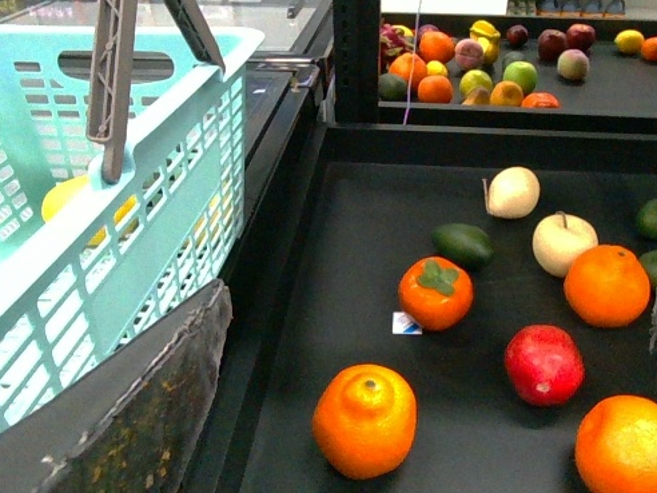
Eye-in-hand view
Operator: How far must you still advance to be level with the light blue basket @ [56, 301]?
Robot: 10.1 centimeters.
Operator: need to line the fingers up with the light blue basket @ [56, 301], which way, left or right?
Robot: Left.
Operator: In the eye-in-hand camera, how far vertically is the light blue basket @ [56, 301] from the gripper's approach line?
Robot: 9.0 centimeters down.
